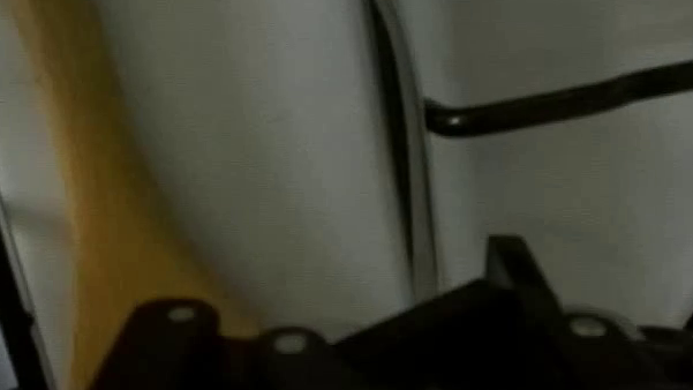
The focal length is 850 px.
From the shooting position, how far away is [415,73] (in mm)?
216

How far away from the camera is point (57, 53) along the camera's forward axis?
0.196m

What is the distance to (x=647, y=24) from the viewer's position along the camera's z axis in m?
0.236

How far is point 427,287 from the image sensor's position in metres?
0.227

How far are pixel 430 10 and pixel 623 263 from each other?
0.096m

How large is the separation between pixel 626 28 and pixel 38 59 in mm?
155

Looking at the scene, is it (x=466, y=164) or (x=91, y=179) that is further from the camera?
(x=466, y=164)

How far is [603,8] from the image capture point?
0.234 metres

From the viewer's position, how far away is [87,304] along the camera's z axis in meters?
0.207

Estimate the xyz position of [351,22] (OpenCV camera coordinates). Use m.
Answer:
(0.001, -0.042, 0.207)

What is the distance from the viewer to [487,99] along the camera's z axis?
0.769 ft

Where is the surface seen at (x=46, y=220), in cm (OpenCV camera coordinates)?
(-7.5, 0.6, 20.9)

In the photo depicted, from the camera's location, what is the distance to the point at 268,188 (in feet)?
0.703

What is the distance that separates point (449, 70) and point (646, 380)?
13.3cm

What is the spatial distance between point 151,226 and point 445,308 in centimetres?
9.8

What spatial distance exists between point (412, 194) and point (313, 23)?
5.2 cm

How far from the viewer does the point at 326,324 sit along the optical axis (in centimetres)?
22.4

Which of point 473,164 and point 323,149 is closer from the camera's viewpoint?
point 323,149

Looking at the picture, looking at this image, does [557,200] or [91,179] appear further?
[557,200]

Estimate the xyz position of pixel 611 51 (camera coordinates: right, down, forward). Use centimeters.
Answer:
(7.3, -4.0, 23.7)

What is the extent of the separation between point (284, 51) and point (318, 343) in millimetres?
101
